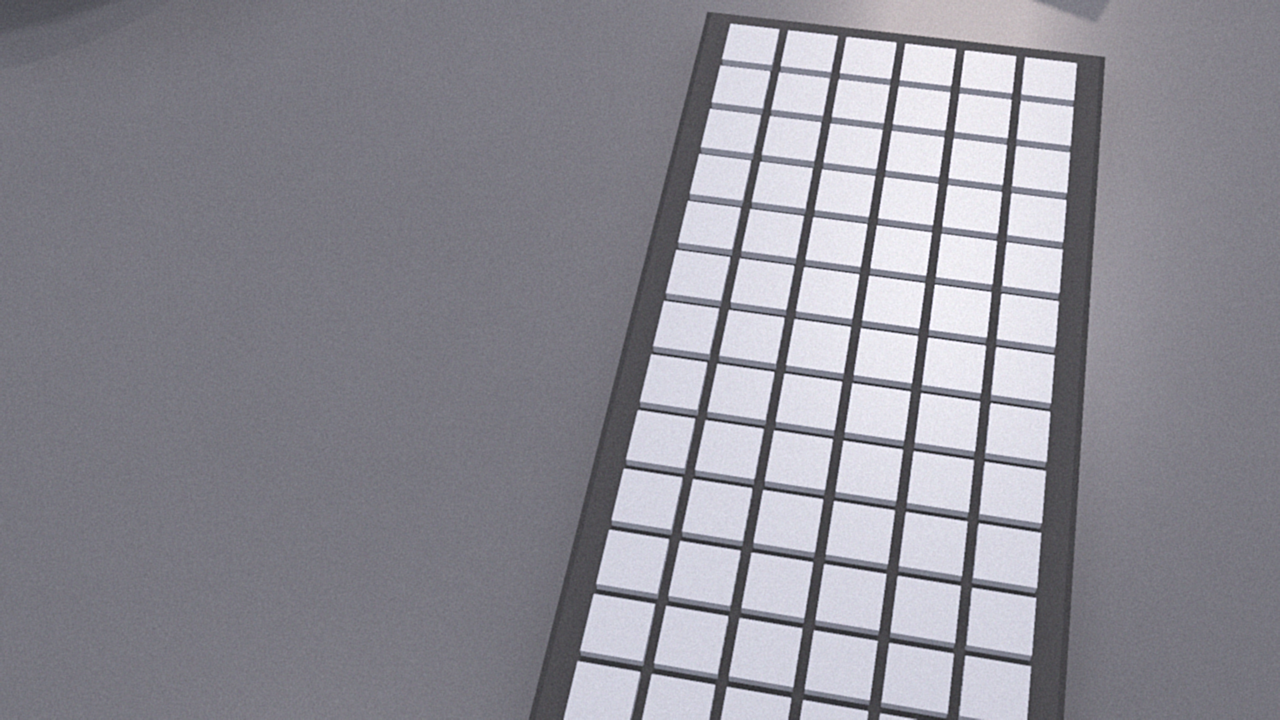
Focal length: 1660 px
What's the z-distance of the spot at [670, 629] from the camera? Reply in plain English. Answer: Approximately 42 cm.
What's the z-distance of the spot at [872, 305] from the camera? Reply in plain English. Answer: Approximately 47 cm.
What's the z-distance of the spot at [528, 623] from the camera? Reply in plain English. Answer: Approximately 44 cm.
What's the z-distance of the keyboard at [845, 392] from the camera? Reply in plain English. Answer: Approximately 46 cm.
